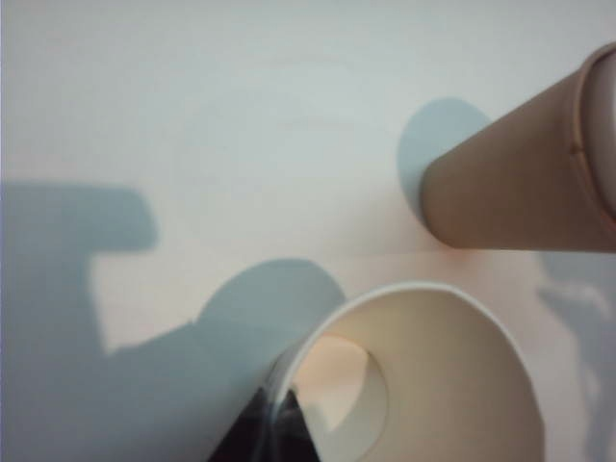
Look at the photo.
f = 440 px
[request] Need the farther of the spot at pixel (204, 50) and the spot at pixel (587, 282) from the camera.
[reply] the spot at pixel (587, 282)
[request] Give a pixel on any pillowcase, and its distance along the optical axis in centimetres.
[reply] no pillowcase visible
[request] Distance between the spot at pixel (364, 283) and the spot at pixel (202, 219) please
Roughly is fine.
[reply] 8 cm
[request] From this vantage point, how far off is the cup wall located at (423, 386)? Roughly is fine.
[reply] 15 cm
